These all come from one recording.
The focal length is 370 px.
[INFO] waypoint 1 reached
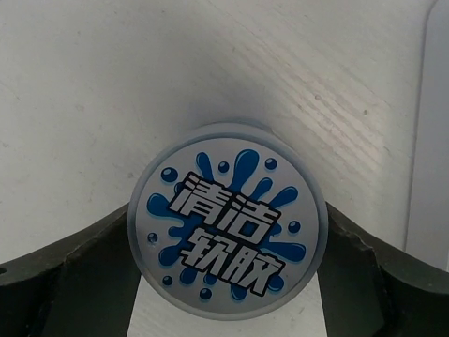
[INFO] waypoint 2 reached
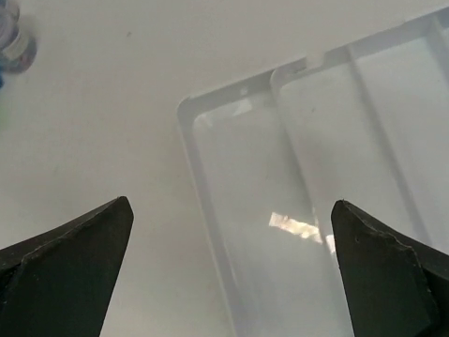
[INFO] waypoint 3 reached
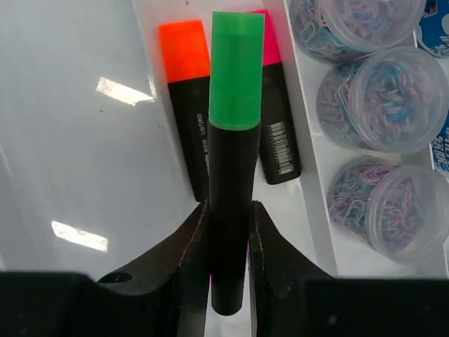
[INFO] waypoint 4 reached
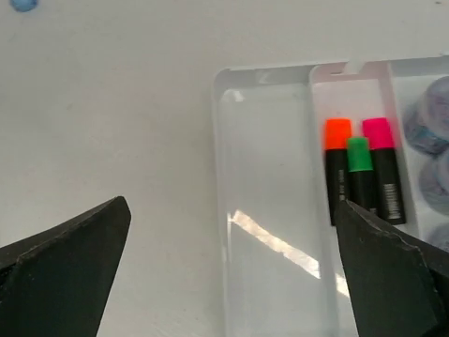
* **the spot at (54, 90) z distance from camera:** 416 millimeters
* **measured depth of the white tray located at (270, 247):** 348 millimeters
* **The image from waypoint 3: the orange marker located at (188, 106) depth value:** 209 millimeters
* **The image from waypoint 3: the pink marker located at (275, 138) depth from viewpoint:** 226 millimeters
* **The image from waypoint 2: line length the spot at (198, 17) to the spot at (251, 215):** 237 millimeters
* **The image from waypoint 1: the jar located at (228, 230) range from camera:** 114 millimeters
